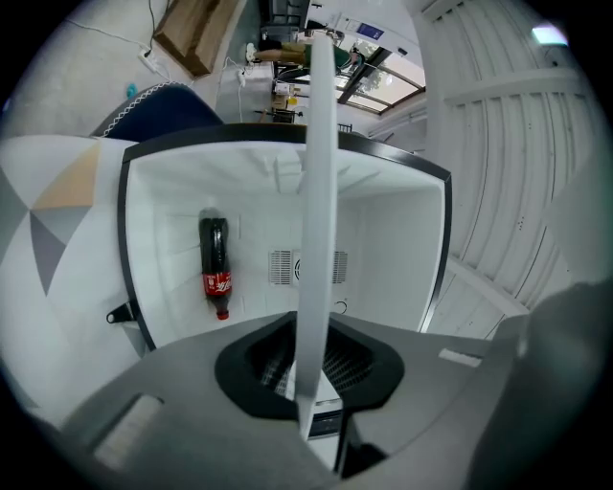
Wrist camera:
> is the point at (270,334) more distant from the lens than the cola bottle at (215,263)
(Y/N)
N
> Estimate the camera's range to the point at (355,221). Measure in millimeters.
around 360mm
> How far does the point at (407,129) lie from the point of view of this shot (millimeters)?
around 3650mm
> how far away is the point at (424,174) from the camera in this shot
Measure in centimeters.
around 15cm
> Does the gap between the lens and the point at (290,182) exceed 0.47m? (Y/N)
N
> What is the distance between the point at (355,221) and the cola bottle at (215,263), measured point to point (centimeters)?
around 34cm
